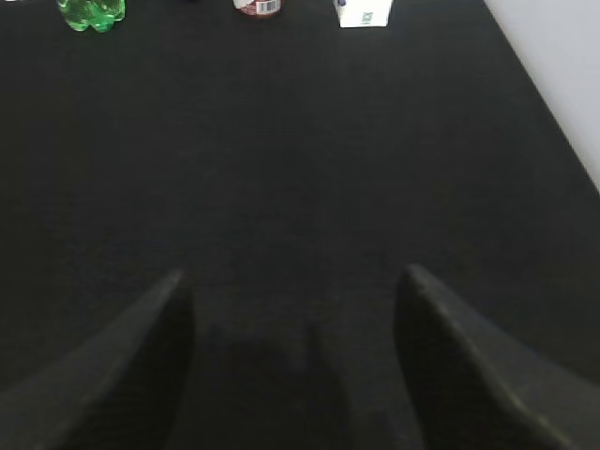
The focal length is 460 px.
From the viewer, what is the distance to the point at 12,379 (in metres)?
0.239

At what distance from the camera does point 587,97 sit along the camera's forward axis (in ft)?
1.241

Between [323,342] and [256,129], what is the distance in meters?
0.176

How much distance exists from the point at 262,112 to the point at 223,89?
0.042 metres

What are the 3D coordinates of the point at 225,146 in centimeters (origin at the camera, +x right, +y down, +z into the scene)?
(-5.8, -4.6, 34.7)

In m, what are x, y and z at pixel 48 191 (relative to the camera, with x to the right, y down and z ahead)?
(-0.171, -0.011, 0.312)

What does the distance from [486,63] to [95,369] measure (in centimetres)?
43.8

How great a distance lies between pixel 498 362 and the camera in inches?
2.97

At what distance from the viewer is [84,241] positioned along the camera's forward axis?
0.291 m

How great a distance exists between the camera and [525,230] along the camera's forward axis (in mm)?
318

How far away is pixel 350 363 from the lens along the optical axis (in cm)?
25.5

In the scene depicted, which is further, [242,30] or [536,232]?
[242,30]

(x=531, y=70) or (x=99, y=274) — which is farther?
(x=531, y=70)

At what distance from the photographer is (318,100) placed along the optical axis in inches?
15.15

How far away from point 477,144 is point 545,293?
127 millimetres

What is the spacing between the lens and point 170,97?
37.6 centimetres

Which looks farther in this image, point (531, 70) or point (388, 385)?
point (531, 70)

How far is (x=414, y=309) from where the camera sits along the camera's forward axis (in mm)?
103

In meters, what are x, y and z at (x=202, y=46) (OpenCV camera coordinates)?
(-0.090, -0.146, 0.419)

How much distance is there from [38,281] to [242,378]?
0.440 feet

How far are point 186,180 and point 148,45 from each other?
16.4 centimetres
